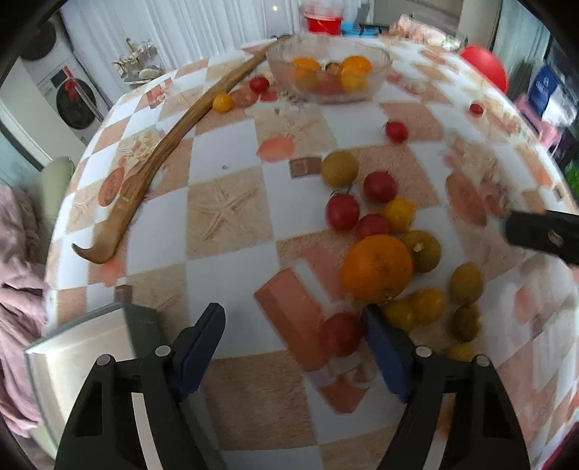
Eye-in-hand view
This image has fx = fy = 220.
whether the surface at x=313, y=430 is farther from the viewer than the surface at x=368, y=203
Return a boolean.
False
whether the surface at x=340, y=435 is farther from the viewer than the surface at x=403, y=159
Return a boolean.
False
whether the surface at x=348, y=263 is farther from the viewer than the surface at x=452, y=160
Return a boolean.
False
